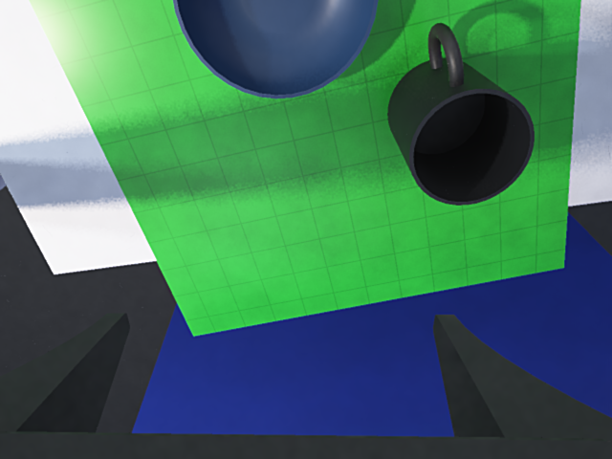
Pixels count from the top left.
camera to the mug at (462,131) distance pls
0.422 m
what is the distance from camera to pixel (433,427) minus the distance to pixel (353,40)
0.230 m
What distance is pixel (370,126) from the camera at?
0.423 m
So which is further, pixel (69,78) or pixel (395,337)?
Pixel (395,337)
